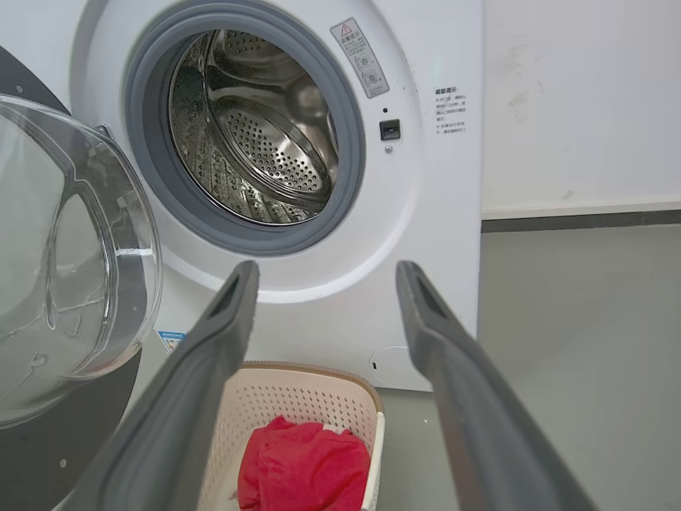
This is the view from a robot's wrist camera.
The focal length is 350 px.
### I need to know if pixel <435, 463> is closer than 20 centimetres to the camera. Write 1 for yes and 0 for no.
0

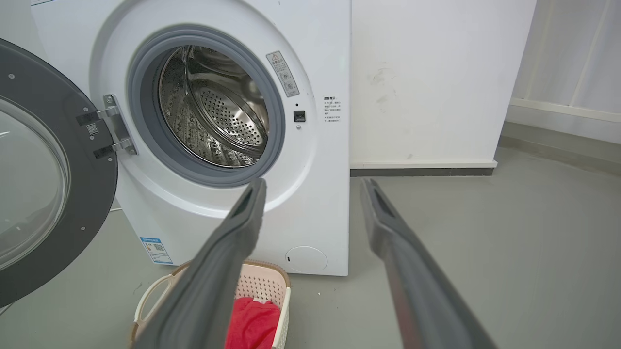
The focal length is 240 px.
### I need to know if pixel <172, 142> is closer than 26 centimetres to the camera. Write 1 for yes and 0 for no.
0

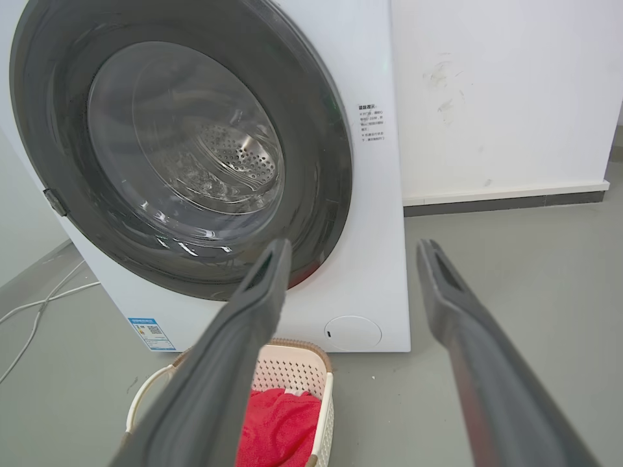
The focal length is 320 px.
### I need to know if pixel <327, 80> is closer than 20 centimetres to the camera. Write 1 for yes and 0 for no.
0

